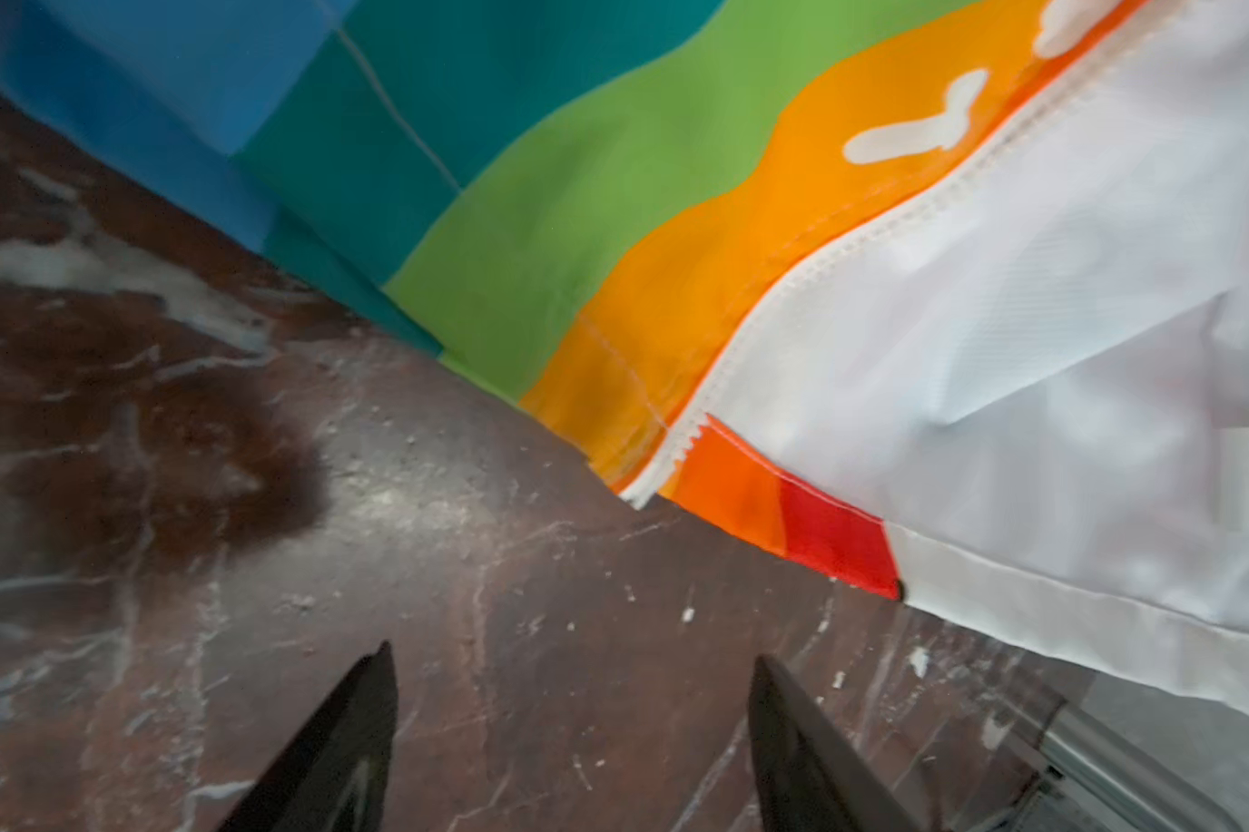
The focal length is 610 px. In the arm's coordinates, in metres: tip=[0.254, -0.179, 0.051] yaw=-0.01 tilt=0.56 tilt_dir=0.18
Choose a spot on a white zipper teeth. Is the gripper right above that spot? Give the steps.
White zipper teeth: pixel (909, 214)
Going straight down, the gripper lands at: (457, 534)
Gap right in the image ≈ 0.104 m
Gap up in the image ≈ 0.056 m
Image right, in the arm's axes = (cos(yaw), sin(yaw)) = (cos(-0.01), sin(-0.01)) = (1.000, -0.010)
Image up, in the arm's axes = (-sin(yaw), cos(yaw)) = (0.010, 1.000)
Move = gap right × image right + gap up × image up = 0.104 × (1.000, -0.010) + 0.056 × (0.010, 1.000) = (0.105, 0.055) m
New position = tip + move = (0.254, -0.179) + (0.105, 0.055) = (0.359, -0.124) m
Distance to move = √(0.105² + 0.055²) = 0.119 m
Lined up (within 0.02 m)? 0.119 ≥ 0.02, so no
